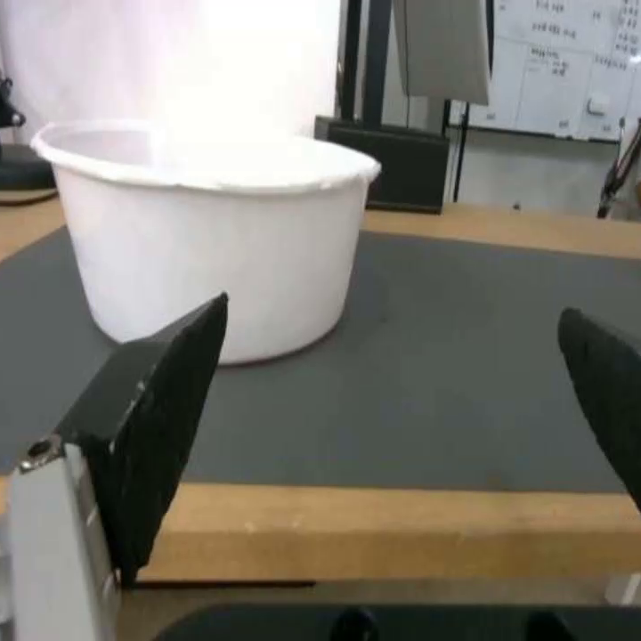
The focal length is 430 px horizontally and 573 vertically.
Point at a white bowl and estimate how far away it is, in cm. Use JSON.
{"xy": [179, 223], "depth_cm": 23.6}
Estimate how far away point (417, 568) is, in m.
0.217
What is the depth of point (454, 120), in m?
2.798
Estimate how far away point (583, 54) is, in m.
2.778
